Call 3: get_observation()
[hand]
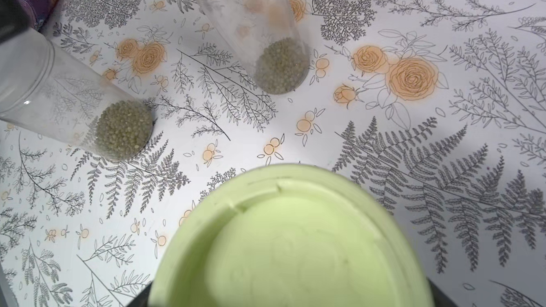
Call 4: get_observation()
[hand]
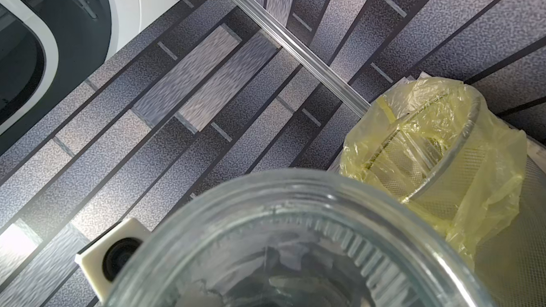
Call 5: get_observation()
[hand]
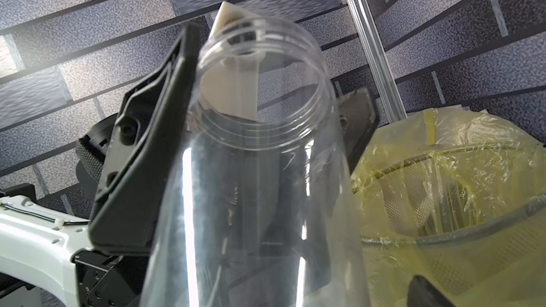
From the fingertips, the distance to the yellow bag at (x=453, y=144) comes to 0.389 metres.
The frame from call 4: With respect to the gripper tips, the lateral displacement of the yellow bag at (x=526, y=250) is 0.272 metres right.
